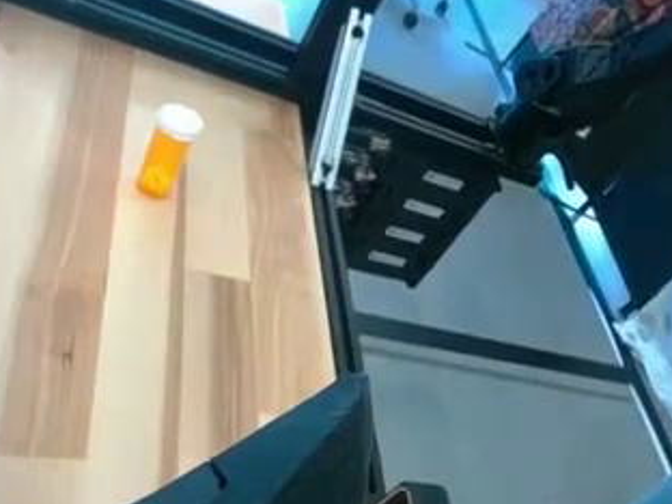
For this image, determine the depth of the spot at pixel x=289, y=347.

Around 45.7 centimeters

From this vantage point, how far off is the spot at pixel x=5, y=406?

Around 35.7 centimeters

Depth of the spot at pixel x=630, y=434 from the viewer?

Around 185.5 centimeters

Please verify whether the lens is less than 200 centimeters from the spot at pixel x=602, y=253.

No

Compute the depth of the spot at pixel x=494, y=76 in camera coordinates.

Around 312.0 centimeters

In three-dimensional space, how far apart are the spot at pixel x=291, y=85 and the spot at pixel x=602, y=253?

Around 208.1 centimeters

